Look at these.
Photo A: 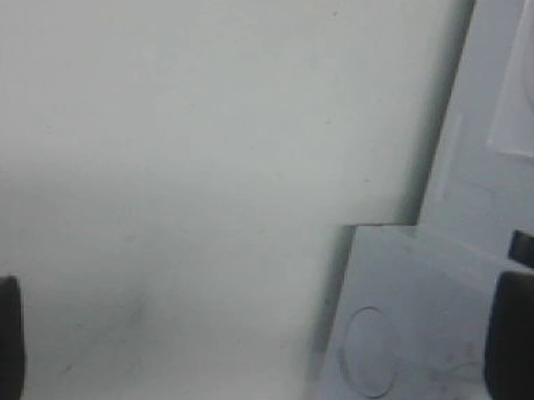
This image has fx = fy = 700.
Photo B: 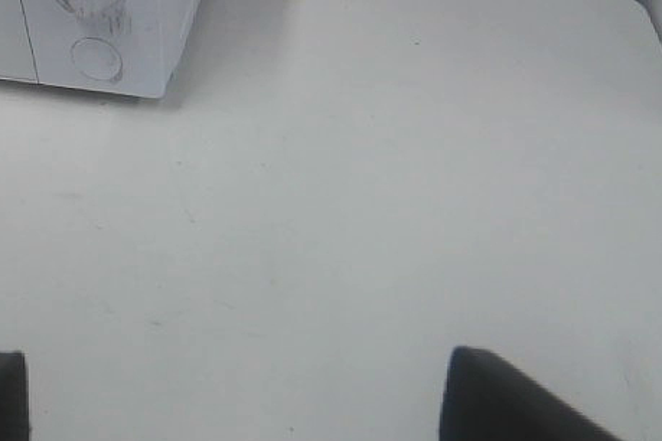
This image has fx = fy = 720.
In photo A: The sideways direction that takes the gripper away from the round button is left.
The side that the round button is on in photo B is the left.
